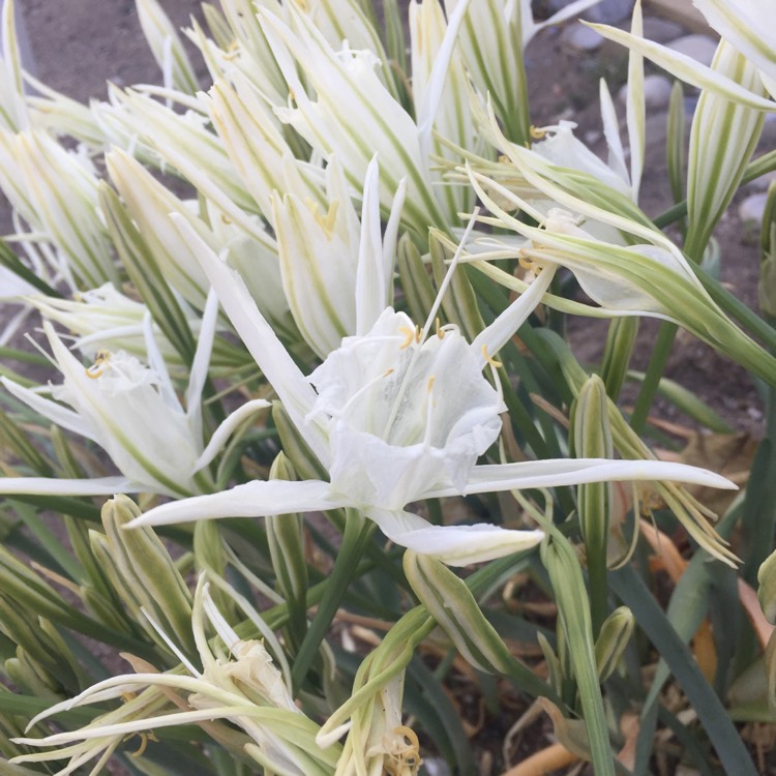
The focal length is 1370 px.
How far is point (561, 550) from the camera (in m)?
0.304
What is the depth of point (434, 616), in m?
0.287
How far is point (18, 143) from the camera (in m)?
0.383
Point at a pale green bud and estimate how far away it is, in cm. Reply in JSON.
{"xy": [146, 574], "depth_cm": 30.4}
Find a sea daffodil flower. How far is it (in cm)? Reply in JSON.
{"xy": [394, 427], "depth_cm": 30.0}
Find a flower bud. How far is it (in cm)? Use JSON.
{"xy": [613, 640], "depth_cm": 31.1}
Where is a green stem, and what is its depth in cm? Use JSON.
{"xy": [332, 592], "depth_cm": 30.5}
